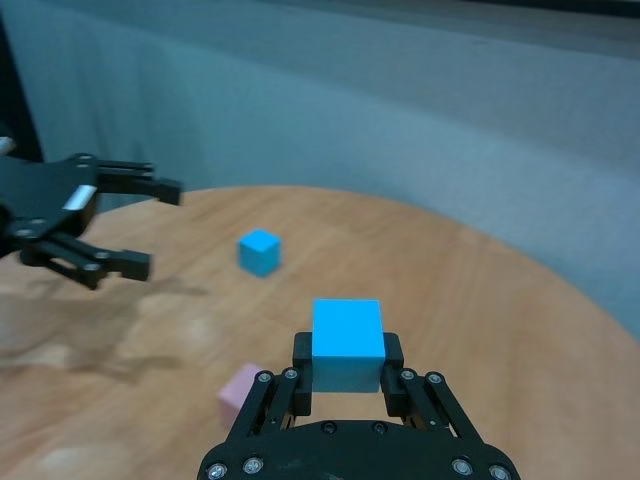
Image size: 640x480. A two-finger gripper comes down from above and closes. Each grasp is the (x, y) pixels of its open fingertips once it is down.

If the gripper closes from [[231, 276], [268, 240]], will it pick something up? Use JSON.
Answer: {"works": true}

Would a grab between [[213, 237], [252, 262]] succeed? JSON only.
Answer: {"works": false, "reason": "finger_hits_object"}

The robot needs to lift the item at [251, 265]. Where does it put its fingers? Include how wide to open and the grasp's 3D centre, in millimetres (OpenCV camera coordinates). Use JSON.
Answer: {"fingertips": [[227, 277], [287, 245]], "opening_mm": 78, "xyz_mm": [-59, 18, 387]}

